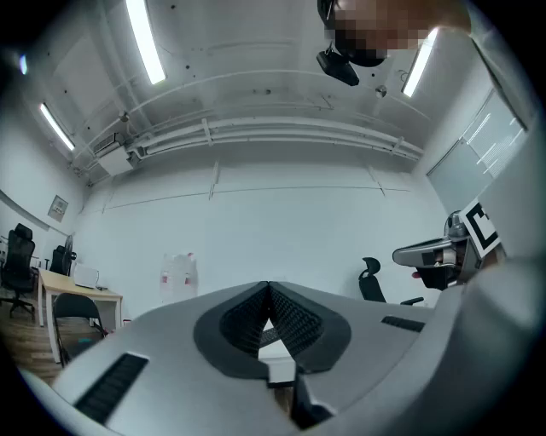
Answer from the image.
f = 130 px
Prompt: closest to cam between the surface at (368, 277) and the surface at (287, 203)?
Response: The surface at (368, 277).

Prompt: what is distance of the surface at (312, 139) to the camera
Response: 5.2 ft.

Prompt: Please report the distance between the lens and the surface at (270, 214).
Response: 4.8 ft.

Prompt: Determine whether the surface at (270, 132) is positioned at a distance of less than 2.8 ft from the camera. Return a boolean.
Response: False

